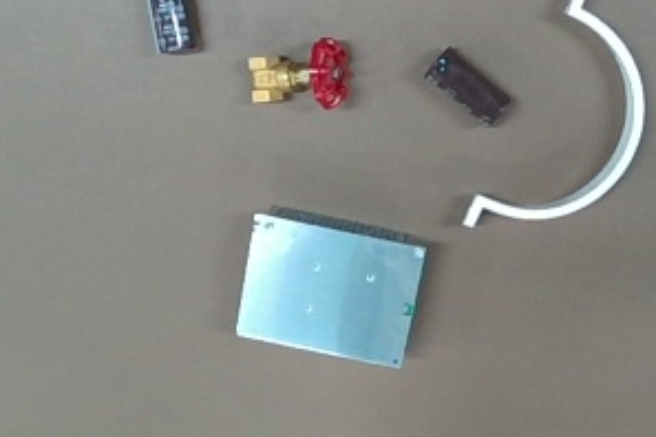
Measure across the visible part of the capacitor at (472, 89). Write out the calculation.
Actual span ≈ 6.5 cm
Edge pixels: (435, 60), (504, 115)
Span in the image = sqrt((504 - 435)^2 + (115 - 60)^2) = 88 px
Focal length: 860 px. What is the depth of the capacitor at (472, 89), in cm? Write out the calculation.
Distance from the camera = focal length * actual span / span in the image = 860 * 6.5 / 88 = 63.5 cm
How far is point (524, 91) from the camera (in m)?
0.650
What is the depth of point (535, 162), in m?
0.659
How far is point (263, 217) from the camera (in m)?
0.644
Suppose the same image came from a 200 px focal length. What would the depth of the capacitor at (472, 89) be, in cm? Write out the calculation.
Distance from the camera = focal length * actual span / span in the image = 200 * 6.5 / 88 = 14.8 cm
